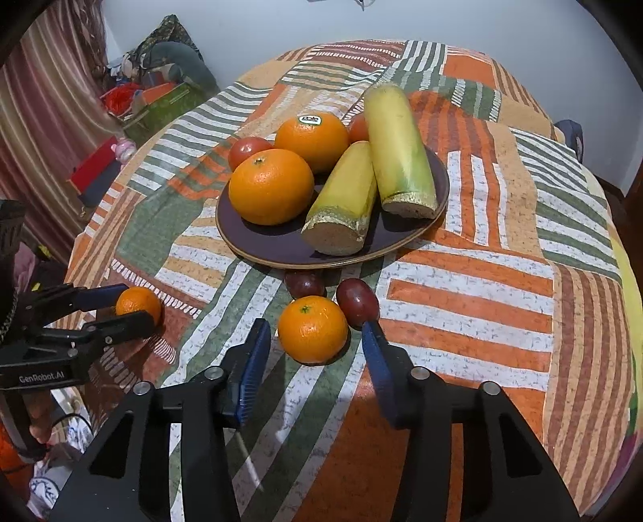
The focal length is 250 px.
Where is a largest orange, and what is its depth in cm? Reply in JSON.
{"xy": [271, 187], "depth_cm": 15.5}
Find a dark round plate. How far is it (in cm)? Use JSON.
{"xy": [280, 247], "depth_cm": 16.1}
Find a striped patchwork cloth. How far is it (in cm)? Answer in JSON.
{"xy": [519, 294], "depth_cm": 11.2}
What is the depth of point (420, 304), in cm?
12.5
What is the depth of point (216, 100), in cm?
34.9
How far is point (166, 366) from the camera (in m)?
0.13
